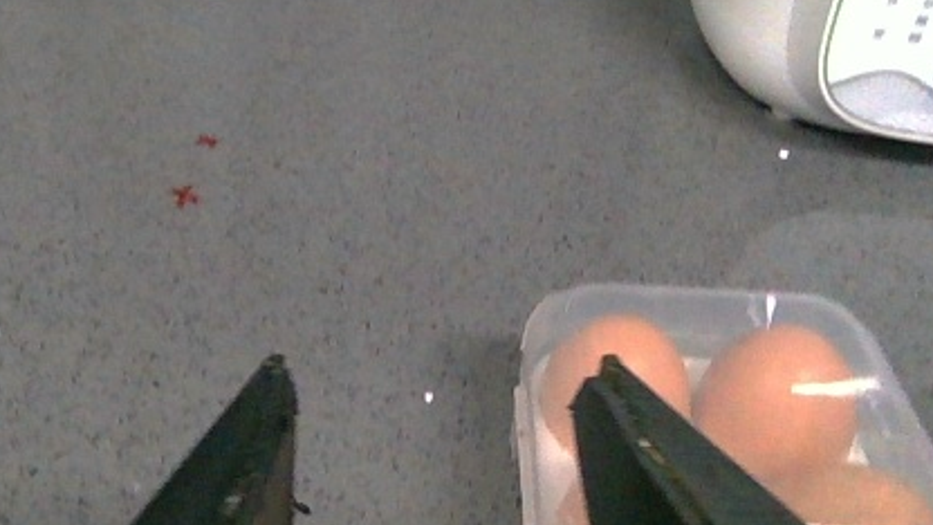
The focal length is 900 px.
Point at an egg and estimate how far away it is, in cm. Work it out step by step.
Position in the image: (772, 404)
Edges: (774, 326), (774, 476)
Apparent size = 476 - 326 = 150 px
Physical size ≈ 4.2 cm
Depth = focal length × physical size / apparent size = 900 × 4.2 / 150 = 25.2 cm
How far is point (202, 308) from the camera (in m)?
0.344
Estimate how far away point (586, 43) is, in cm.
56.6
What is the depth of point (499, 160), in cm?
44.4
